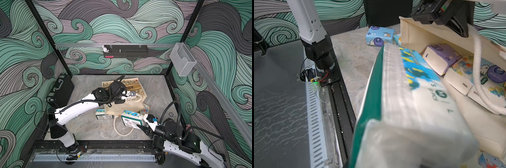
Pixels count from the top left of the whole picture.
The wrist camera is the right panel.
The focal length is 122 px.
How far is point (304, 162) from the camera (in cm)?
30.5
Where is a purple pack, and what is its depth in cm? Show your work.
Location: (441, 58)
Edge pixels: (430, 45), (450, 66)
Size in the image = sqrt((450 - 430)^2 + (66 - 45)^2) = 29 px
True size ≈ 7.7 cm
Distance from the camera = focal length * true size / size in the image = 122 * 7.7 / 29 = 32.4 cm
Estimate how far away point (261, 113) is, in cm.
38.9
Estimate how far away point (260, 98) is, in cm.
42.6
